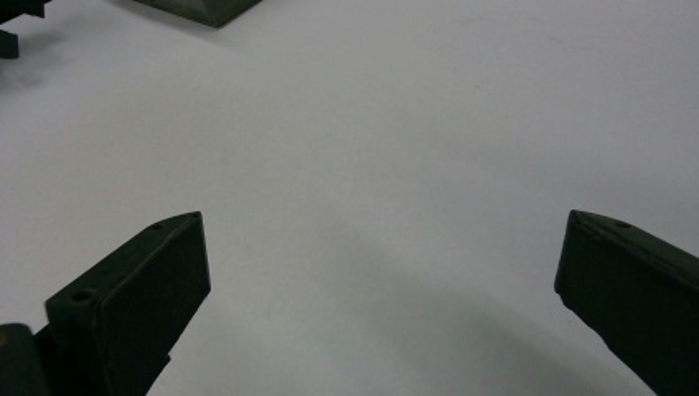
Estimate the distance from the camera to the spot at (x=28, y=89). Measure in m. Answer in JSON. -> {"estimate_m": 0.319}
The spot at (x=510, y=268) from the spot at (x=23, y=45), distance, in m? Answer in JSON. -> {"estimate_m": 0.537}
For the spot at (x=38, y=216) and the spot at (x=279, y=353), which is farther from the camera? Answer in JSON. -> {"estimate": "spot at (x=38, y=216)"}
